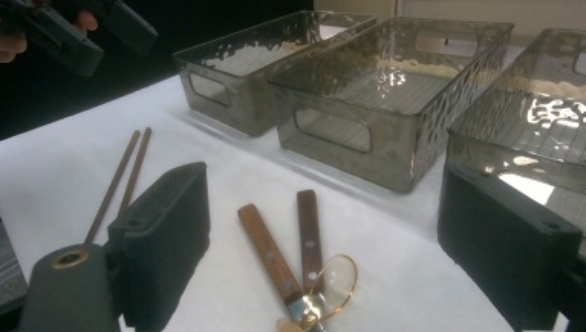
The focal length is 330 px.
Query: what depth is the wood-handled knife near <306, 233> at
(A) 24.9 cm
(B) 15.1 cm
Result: (A)
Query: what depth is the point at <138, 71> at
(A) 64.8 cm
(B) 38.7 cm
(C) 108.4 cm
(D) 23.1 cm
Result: (C)
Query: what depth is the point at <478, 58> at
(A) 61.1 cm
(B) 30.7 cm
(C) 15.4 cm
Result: (B)
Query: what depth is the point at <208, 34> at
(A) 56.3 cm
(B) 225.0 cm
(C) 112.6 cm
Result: (C)
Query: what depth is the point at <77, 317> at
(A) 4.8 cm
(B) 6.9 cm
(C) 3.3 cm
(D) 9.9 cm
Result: (A)
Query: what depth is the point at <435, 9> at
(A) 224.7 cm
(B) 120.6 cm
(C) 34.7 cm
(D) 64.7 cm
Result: (B)
